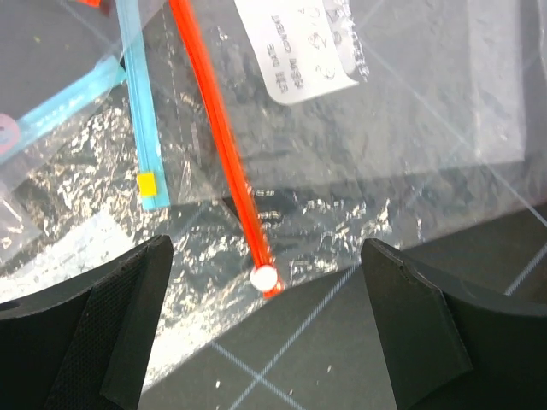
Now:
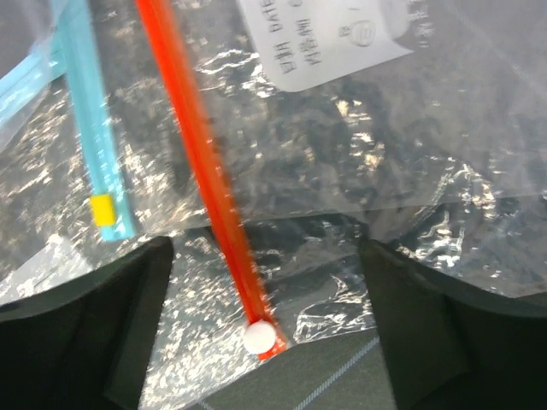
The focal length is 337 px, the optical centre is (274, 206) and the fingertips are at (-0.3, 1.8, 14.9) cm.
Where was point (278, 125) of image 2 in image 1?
[275, 126]
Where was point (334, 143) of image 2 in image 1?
[312, 139]
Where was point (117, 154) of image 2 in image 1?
[159, 143]
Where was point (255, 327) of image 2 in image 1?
[260, 271]
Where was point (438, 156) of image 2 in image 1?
[377, 147]
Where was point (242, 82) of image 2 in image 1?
[252, 97]
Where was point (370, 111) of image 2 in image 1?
[333, 119]
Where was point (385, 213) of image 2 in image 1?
[346, 185]
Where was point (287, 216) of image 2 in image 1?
[283, 187]
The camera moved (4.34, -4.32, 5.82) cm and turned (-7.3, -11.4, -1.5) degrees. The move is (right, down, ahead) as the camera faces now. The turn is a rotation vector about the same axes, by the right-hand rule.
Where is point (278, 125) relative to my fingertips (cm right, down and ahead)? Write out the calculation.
In image 1: (275, 126)
Lens distortion: small
With the camera's turn undone = (275, 126) rotated by (7.3, 11.4, 1.5) degrees = (347, 77)
Disparity in x = 347 - 278 = 69 px
Pixels from centre = 347 - 274 = 73 px
Depth = (focal length * move right - pixels from centre * move ahead) / disparity = (337 * 4.34 - 73 * 5.82) / 69 = (1462.58 - 424.86) / 69 = 1037.72 / 69 = 15.0 cm
Right of the camera = (x - centre x) * depth / focal length = (278 - 274) * 15.0 / 337 = 0.2 cm
Down from the camera = (y - centre y) * depth / focal length = (125 - 206) * 15.0 / 337 = -3.6 cm
Offset = (right, down, depth) - fingertips = (0.2, -3.6, 15.0) - (-0.3, 1.8, 14.9) = (0.5, -5.4, 0.1) cm
Is that point where the fingertips would close? no
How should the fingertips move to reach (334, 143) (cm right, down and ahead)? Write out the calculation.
In image 1: (312, 139)
Lens distortion: small
With the camera's turn undone = (312, 139) rotated by (7.3, 11.4, 1.5) degrees = (388, 91)
Disparity in x = 388 - 334 = 54 px
Pixels from centre = 388 - 274 = 114 px
Depth = (focal length * move right - pixels from centre * move ahead) / disparity = (337 * 4.34 - 114 * 5.82) / 54 = (1462.58 - 663.48) / 54 = 799.1 / 54 = 14.8 cm
Right of the camera = (x - centre x) * depth / focal length = (334 - 274) * 14.8 / 337 = 2.6 cm
Down from the camera = (y - centre y) * depth / focal length = (143 - 206) * 14.8 / 337 = -2.8 cm
Offset = (right, down, depth) - fingertips = (2.6, -2.8, 14.8) - (-0.3, 1.8, 14.9) = (2.9, -4.6, -0.1) cm
Is that point where the fingertips would close? no
